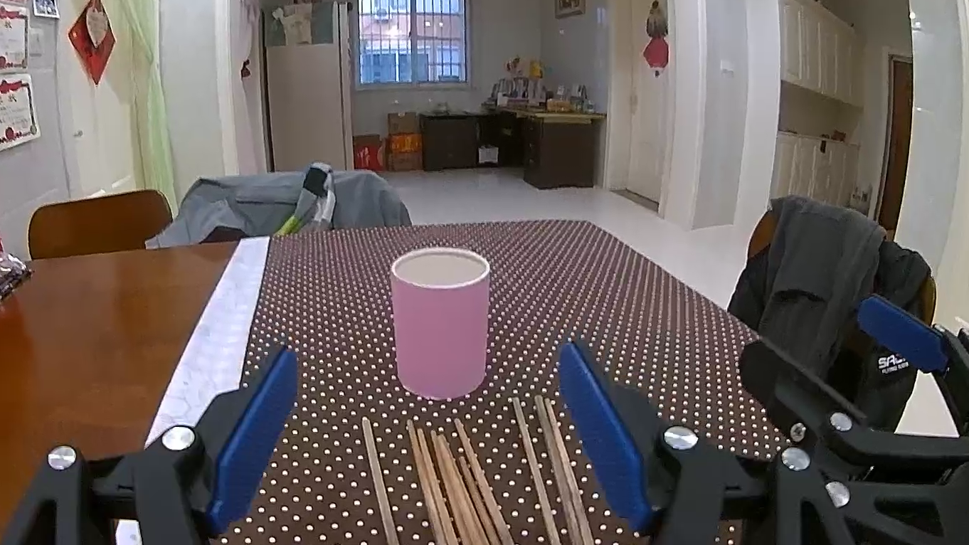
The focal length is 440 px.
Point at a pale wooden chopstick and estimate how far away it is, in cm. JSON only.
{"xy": [369, 436], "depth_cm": 30.3}
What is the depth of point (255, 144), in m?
2.920
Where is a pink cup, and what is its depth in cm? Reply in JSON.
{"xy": [440, 288], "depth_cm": 31.6}
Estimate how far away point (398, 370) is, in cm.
37.1
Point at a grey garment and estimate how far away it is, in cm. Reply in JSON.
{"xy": [254, 205], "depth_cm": 82.1}
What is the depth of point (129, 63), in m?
1.674
